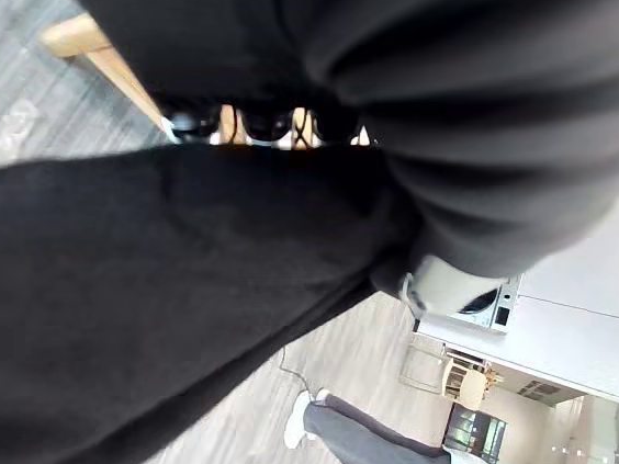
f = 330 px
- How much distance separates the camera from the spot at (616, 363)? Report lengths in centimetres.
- The camera is 196.8 centimetres from the spot at (616, 363).
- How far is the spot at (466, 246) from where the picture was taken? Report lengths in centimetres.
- Looks like 6.3 centimetres.
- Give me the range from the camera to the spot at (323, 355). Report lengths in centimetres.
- Maybe 164.5 centimetres.
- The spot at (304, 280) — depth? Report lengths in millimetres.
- Looks like 82 millimetres.
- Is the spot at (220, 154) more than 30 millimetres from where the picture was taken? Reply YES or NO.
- YES
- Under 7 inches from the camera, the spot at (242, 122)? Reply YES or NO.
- YES
